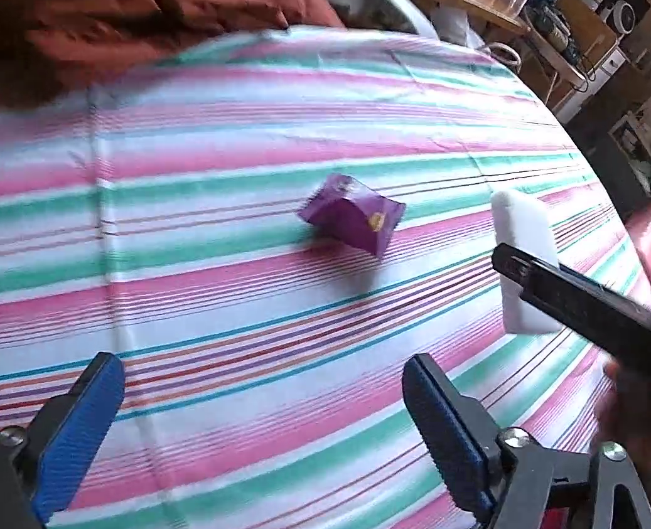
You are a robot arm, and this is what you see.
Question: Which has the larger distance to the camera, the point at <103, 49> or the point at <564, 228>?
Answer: the point at <564, 228>

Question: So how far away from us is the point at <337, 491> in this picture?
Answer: 184 mm

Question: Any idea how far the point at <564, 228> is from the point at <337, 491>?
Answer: 412 mm

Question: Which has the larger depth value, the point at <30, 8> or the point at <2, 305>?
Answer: the point at <30, 8>

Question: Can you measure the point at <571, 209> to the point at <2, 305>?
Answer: 610 mm

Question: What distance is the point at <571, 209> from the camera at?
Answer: 459 mm

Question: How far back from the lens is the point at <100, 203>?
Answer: 199 mm

